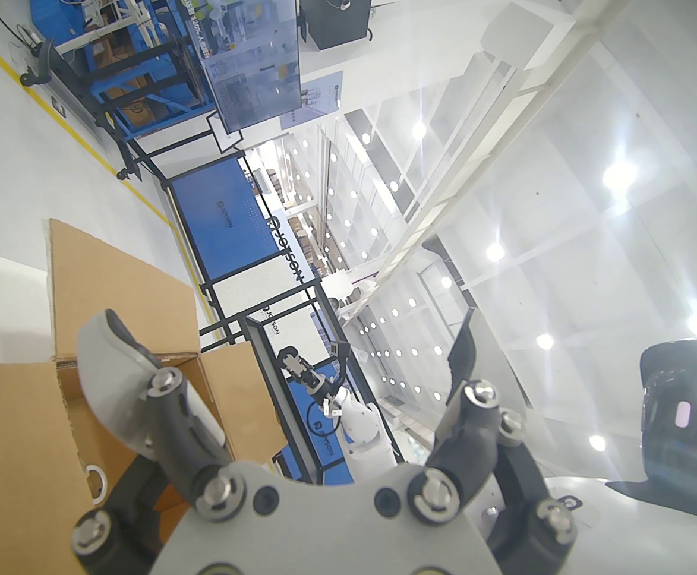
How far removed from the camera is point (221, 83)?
2.199 m

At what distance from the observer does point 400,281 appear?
7296 millimetres

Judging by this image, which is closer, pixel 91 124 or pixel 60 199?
pixel 60 199

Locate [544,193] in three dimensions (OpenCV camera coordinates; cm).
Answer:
(290.4, -139.5, 434.6)

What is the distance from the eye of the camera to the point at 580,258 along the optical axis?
13.795ft

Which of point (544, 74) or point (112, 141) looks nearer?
point (112, 141)

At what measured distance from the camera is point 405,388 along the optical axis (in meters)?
7.405

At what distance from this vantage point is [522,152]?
4.479 m

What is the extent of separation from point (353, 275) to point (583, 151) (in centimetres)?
451.3

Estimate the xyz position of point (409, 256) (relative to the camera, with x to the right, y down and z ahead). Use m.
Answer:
(1.430, -0.734, 6.892)

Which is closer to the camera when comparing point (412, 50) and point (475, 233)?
point (412, 50)

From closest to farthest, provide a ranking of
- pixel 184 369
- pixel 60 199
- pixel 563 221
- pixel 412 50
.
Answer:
pixel 184 369 < pixel 60 199 < pixel 412 50 < pixel 563 221

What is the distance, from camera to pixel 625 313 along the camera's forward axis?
390.8 cm

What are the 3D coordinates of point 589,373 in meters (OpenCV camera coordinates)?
(3.742, 1.335, 4.409)

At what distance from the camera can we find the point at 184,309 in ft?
1.436

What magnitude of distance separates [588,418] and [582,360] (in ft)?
3.246

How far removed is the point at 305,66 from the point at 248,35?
1.210m

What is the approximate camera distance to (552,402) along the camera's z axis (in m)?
4.928

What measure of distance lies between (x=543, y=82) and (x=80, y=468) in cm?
576.7

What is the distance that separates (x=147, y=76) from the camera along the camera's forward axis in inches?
85.04

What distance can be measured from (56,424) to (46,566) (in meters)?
0.087

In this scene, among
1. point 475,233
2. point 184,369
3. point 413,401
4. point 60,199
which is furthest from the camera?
point 413,401

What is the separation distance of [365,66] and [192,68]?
210.9 centimetres
